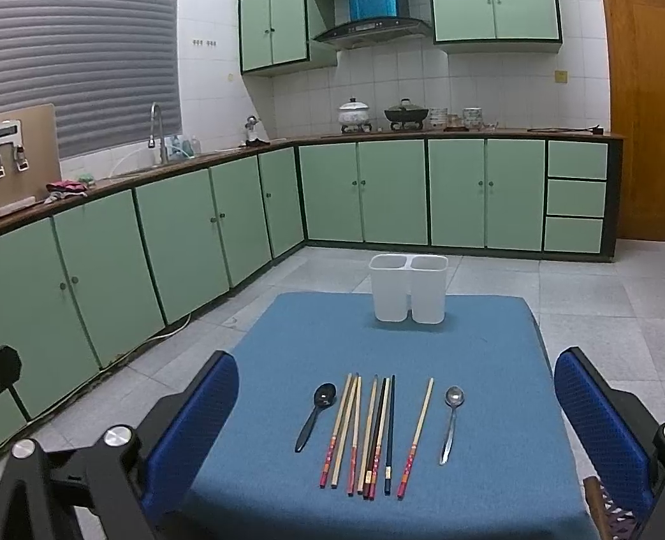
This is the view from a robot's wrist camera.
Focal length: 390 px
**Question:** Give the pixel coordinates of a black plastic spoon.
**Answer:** column 315, row 416

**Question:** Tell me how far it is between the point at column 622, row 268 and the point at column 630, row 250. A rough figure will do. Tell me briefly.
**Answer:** About 37 cm, straight-line.

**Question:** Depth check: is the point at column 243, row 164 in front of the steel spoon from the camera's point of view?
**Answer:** No

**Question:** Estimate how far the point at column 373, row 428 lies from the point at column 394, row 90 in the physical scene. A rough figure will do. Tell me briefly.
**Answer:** 276 cm

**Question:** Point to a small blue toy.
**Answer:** I'd need a view that shows the small blue toy, and this one doesn't.

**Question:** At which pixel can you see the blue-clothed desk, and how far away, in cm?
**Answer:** column 461, row 507, 38 cm

